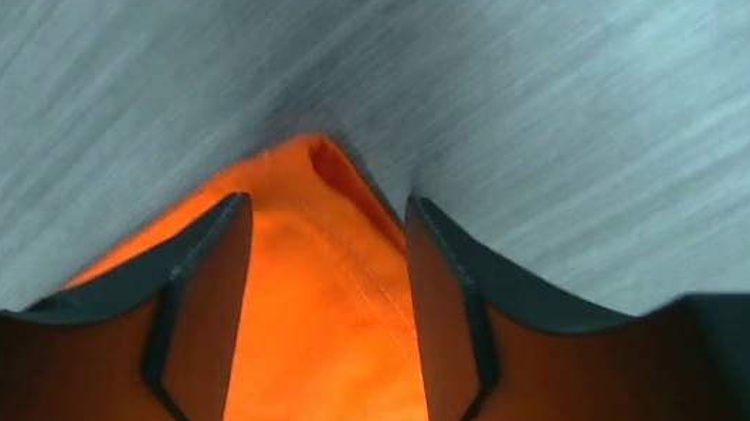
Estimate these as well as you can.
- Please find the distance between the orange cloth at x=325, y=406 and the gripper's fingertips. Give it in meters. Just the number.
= 0.079
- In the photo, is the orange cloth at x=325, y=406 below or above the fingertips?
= below
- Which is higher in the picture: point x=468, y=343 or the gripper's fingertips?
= the gripper's fingertips
